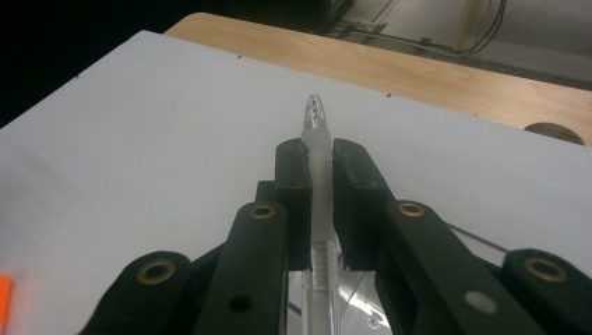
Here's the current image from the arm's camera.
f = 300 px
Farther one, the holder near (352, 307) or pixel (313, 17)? Pixel (313, 17).
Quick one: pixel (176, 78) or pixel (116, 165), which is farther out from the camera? Pixel (176, 78).
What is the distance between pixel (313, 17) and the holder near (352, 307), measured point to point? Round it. 156 centimetres.
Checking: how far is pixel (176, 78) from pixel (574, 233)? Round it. 42 centimetres.
